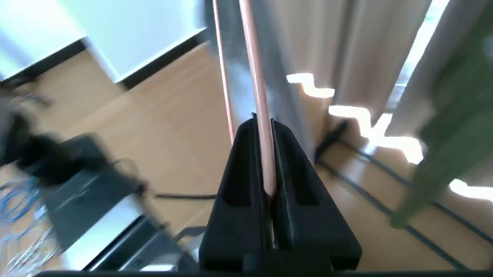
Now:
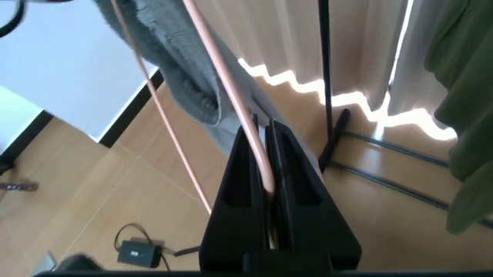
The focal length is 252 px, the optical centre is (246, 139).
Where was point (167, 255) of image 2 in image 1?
[148, 195]
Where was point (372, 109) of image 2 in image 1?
[372, 126]
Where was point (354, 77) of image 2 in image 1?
[364, 93]
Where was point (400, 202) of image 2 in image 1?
[366, 210]
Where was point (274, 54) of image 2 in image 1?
[301, 52]
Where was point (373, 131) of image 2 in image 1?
[364, 146]
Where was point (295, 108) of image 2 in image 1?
[303, 107]
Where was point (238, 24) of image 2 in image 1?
[278, 14]
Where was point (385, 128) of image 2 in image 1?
[377, 147]
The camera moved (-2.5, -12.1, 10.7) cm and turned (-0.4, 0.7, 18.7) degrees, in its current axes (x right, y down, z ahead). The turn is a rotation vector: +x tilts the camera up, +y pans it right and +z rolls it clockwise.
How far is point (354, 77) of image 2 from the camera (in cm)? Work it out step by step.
Same point in image 1: (364, 93)
Lens distortion: small
Without the rotation = (364, 93) rotated by (0.4, -0.7, -18.7) degrees = (339, 57)
Parallax in y = 57 - 77 = -20 px
Pixels from centre = 57 - 139 = -82 px
Depth = (focal length * move down - pixels from centre * move ahead) / parallax = (252 * (-12.1) - (-82) * 10.7) / (-20) = (-3049.2 - (-877.4)) / (-20) = -2171.8 / (-20) = 108.6 cm
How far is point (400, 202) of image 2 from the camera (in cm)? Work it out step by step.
Same point in image 1: (366, 210)
Lens distortion: small
Without the rotation = (366, 210) rotated by (0.4, -0.7, -18.7) degrees = (378, 166)
Parallax in y = 166 - 202 = -36 px
Pixels from centre = 166 - 139 = 27 px
Depth = (focal length * move down - pixels from centre * move ahead) / parallax = (252 * (-12.1) - 27 * 10.7) / (-36) = (-3049.2 - 288.9) / (-36) = -3338.1 / (-36) = 92.7 cm
